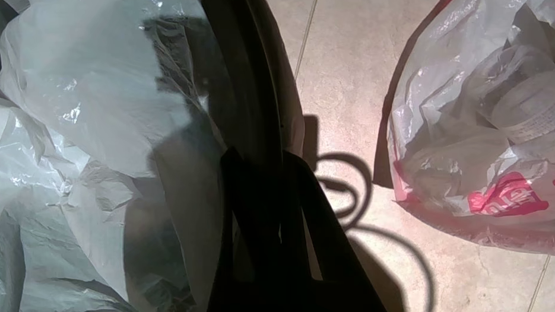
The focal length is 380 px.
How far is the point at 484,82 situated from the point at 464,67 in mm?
22

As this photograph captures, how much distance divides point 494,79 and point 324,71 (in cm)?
15.1

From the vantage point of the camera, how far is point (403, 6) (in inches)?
15.99

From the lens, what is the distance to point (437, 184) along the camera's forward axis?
28.3cm

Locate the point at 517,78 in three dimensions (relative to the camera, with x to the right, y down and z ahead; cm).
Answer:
(20.7, -6.7, 35.7)

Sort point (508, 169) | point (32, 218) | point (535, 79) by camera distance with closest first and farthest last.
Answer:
point (32, 218) → point (508, 169) → point (535, 79)

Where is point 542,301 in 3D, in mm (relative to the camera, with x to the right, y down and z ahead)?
(279, 155, 423)

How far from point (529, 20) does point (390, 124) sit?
0.454 feet

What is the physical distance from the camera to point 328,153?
1.322 feet

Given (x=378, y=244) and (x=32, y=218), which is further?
(x=378, y=244)

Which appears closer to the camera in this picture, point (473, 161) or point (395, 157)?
point (473, 161)

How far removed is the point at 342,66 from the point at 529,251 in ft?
0.79

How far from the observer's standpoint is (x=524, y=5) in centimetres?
35.2

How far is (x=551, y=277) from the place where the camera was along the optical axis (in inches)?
16.63

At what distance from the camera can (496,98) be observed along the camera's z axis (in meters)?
0.36

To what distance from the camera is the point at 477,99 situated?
1.191ft

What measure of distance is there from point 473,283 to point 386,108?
20.9 cm

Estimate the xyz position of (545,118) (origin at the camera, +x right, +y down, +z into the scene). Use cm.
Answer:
(21.9, -3.0, 33.8)

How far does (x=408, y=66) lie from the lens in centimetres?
38.1

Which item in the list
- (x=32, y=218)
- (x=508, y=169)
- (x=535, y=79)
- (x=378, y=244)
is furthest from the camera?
(x=378, y=244)

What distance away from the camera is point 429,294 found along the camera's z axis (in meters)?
0.42

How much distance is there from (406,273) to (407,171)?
5.42 inches

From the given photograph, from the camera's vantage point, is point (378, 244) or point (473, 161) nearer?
point (473, 161)
